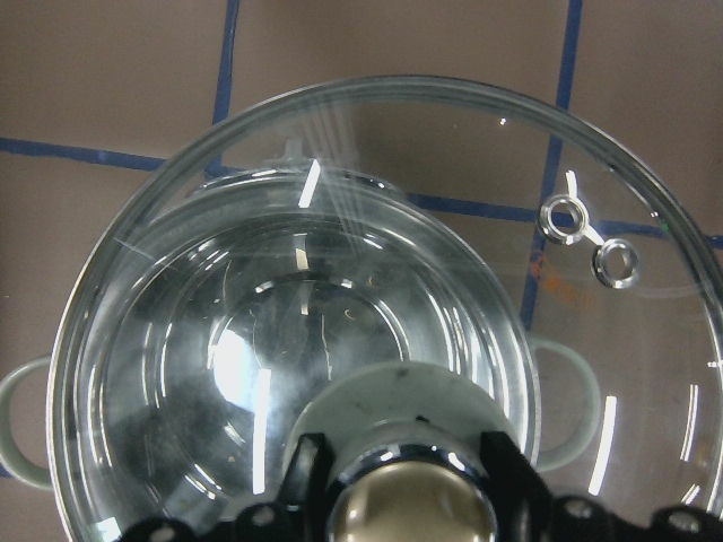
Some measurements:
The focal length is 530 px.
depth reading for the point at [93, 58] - 36.7 centimetres
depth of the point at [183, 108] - 37.2 centimetres
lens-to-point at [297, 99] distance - 17.6 centimetres
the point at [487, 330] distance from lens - 26.9 centimetres
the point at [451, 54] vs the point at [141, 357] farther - the point at [451, 54]
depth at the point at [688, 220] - 18.3 centimetres
